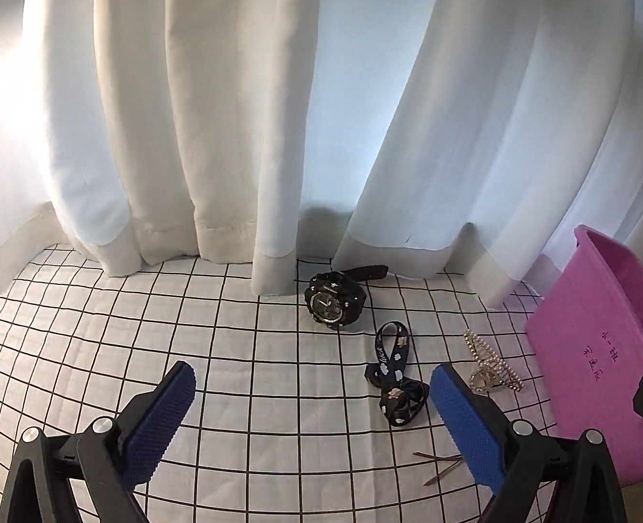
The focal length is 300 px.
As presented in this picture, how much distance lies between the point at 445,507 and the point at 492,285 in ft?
0.987

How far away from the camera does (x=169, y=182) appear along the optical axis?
27.7 centimetres

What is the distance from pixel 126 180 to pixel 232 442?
0.925 feet

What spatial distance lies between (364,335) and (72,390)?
13.47 inches

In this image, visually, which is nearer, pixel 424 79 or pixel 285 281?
pixel 424 79

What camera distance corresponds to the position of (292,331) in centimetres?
32.0

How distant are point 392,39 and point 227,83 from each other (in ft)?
0.519

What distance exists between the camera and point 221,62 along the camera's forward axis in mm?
199

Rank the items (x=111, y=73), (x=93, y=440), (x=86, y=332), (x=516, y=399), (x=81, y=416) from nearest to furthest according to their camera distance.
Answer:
(x=93, y=440)
(x=111, y=73)
(x=81, y=416)
(x=86, y=332)
(x=516, y=399)

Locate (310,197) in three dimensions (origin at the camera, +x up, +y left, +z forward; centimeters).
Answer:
(7.6, 1.3, 34.5)

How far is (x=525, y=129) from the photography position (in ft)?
0.890

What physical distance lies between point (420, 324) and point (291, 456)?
224mm

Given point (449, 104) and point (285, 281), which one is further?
point (285, 281)

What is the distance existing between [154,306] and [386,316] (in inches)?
11.16

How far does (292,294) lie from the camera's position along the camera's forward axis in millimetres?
357

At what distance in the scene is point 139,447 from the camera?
0.191 ft

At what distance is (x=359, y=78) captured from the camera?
24.7 centimetres

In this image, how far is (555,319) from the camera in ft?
1.006

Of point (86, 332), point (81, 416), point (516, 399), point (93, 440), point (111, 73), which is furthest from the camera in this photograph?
point (516, 399)

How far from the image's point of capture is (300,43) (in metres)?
0.166

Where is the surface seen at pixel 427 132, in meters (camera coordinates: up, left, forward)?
(0.113, -0.092, 0.229)

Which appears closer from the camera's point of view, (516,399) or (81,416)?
(81,416)

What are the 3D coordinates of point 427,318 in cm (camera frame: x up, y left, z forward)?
(-7.3, -13.9, 36.3)
